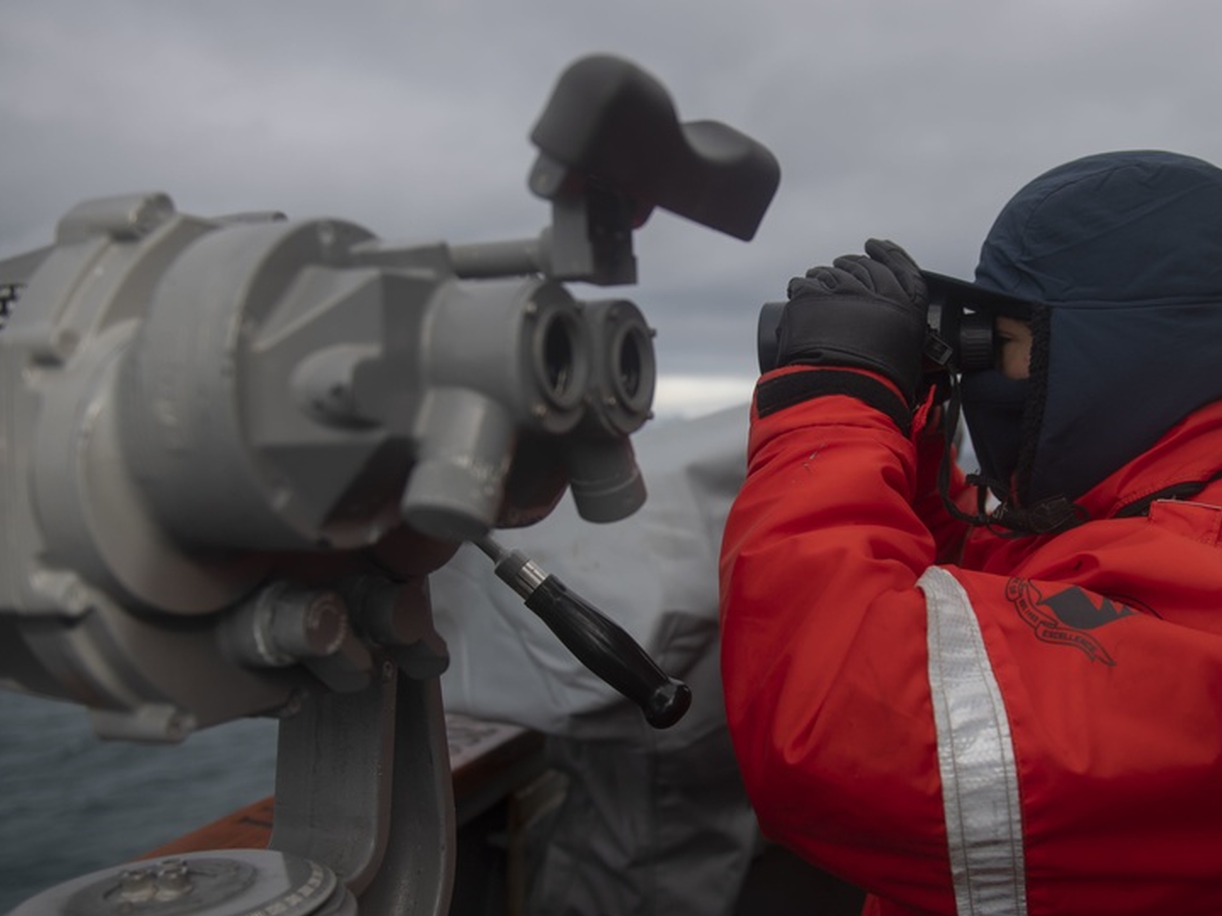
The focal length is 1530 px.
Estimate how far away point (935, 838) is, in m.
0.990
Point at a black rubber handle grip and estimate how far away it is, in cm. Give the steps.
Location: (611, 653)
Edges: (536, 588), (682, 716)
Apparent span = sqrt((682 - 536)^2 + (716 - 588)^2) = 194 px
True span: about 12.0 cm
Depth = focal length * true span / apparent span = 1530 * 12.0 / 194 = 94.6 cm
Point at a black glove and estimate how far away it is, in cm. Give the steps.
Location: (860, 316)
Edges: (780, 318), (927, 315)
Apparent span = sqrt((927 - 780)^2 + (318 - 315)^2) = 147 px
True span: about 11.2 cm
Depth = focal length * true span / apparent span = 1530 * 11.2 / 147 = 116.6 cm
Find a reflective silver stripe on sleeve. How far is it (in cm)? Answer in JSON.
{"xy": [974, 767], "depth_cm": 97.5}
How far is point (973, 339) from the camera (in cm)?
122.4
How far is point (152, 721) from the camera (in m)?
0.781
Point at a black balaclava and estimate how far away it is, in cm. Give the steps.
Location: (1122, 315)
Edges: (1003, 495), (1217, 169)
Apparent span = sqrt((1217 - 1003)^2 + (495 - 169)^2) = 390 px
True span: about 29.6 cm
Depth = focal length * true span / apparent span = 1530 * 29.6 / 390 = 116.1 cm
